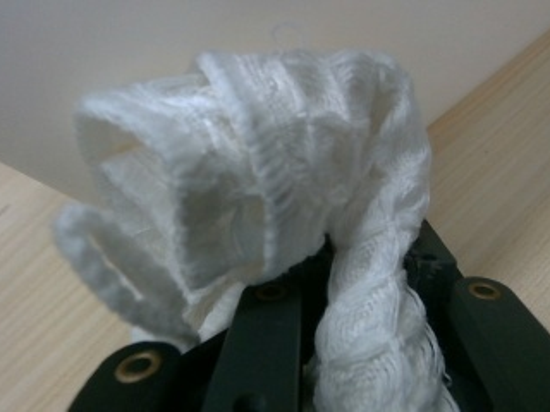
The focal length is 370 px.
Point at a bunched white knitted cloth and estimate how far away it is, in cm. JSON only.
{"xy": [262, 155], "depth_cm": 6.1}
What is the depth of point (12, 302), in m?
0.178
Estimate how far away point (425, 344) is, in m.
0.068
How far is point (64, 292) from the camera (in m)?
0.172
